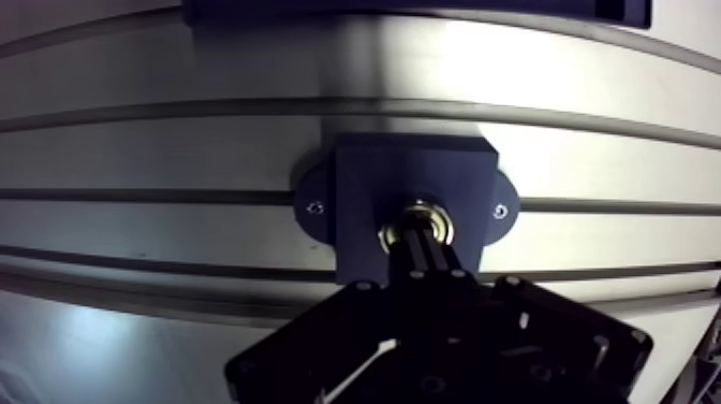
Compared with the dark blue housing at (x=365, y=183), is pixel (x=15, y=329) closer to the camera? no
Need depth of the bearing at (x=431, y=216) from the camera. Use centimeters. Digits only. 18.1
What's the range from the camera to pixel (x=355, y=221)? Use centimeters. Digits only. 19.4
